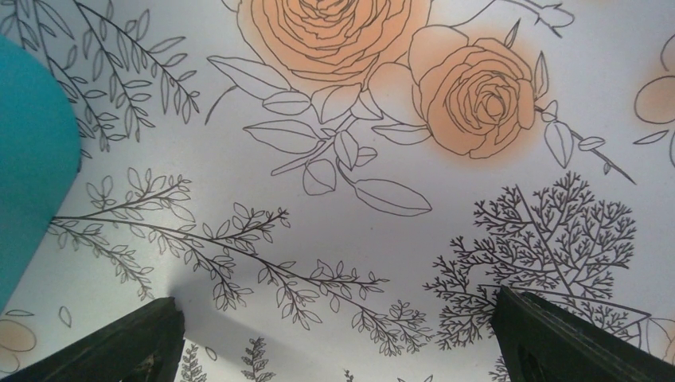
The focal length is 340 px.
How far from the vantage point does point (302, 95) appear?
0.262 feet

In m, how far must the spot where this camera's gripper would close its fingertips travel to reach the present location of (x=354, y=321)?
0.004

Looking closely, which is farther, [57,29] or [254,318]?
[254,318]

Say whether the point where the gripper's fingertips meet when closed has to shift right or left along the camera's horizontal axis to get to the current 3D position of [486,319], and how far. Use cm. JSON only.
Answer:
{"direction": "right", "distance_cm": 4.0}

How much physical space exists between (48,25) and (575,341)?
131 millimetres

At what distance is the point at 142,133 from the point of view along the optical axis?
83 millimetres

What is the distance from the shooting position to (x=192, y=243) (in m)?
0.091

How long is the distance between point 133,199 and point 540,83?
104 millimetres

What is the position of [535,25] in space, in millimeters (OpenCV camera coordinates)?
(43, -37, 75)

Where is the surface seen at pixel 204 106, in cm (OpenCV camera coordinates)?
(-3.2, -2.1, 8.1)

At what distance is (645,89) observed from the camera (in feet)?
0.257

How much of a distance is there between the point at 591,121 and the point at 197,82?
0.306 ft

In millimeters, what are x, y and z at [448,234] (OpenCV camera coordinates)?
(29, 11, 89)

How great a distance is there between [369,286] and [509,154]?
0.049 m

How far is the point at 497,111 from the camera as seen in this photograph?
0.263 ft

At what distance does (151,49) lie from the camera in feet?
0.253

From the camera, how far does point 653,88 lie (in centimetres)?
7.8

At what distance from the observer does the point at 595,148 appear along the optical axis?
0.270ft

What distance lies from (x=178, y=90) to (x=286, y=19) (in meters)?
0.030

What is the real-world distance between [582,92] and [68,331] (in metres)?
0.152

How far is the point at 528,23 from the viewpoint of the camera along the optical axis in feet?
0.245

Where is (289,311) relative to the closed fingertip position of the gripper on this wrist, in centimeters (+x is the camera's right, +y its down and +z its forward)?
(-1.6, -0.1, 0.1)
